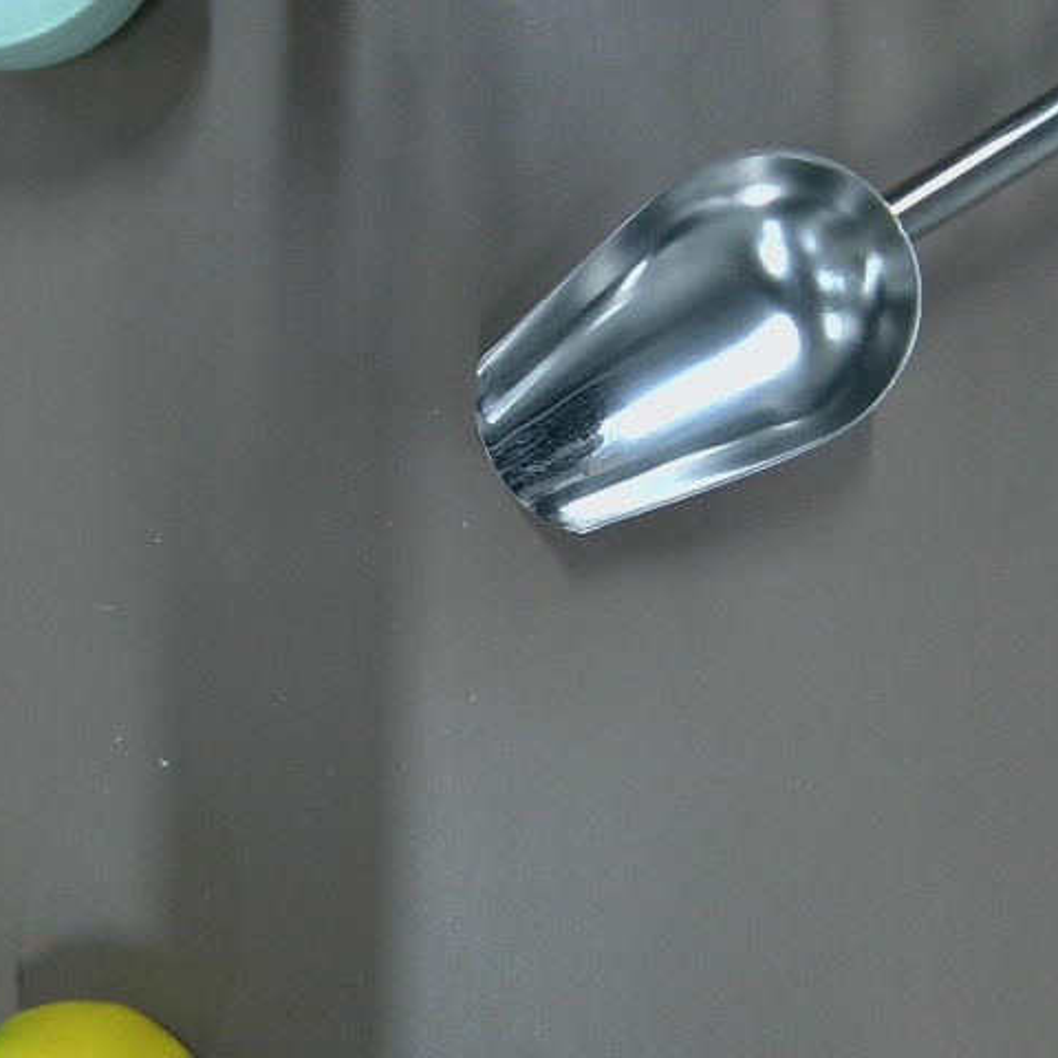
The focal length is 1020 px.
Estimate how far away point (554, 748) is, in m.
0.37
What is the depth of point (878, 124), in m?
0.36
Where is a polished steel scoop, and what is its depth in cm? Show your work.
Pixel: (710, 342)
Opposite edges: (758, 152), (866, 416)
Span in the image = √((866 - 758)² + (416 - 152)²) = 285 px
Real span ≈ 9.3 cm
Depth = focal length × real span / span in the image = 1020 × 9.3 / 285 = 33.3 cm
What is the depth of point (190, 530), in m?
0.38
